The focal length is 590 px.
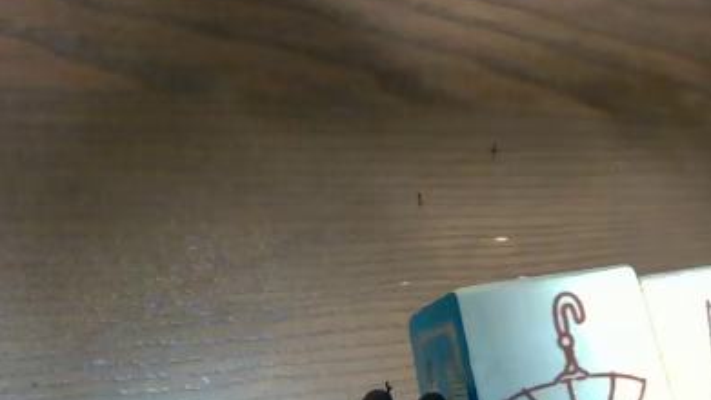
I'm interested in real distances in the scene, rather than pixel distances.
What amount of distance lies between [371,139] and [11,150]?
11.2cm

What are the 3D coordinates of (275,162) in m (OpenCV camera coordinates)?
(-0.027, -0.013, 0.205)

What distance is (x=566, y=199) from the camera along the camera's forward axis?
0.242 meters

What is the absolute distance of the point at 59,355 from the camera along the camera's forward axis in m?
0.179

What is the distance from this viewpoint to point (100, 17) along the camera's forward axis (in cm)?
19.3

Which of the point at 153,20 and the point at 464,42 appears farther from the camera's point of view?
the point at 464,42

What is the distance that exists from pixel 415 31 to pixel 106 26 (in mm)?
107

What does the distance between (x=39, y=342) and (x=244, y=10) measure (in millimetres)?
123

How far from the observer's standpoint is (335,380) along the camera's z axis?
0.667 ft

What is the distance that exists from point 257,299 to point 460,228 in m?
0.080

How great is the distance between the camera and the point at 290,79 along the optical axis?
0.690ft

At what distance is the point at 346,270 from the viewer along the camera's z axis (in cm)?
20.9

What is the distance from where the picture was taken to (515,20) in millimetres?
243

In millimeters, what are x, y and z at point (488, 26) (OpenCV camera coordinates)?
(54, -71, 239)

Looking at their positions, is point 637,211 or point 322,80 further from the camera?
point 637,211

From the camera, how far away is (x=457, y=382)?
8.6cm

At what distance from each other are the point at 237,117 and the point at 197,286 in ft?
0.188

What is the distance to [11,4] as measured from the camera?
0.186 metres

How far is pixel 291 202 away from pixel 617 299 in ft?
0.435

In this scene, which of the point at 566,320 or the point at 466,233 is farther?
the point at 466,233

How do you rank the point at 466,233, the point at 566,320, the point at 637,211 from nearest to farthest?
the point at 566,320
the point at 466,233
the point at 637,211

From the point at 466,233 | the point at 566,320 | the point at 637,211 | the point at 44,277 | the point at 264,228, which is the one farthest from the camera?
the point at 637,211

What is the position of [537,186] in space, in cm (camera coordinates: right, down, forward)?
(7.5, -0.6, 23.8)
